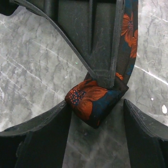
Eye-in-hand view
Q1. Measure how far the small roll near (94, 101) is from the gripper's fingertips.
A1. 24 mm from the fingertips.

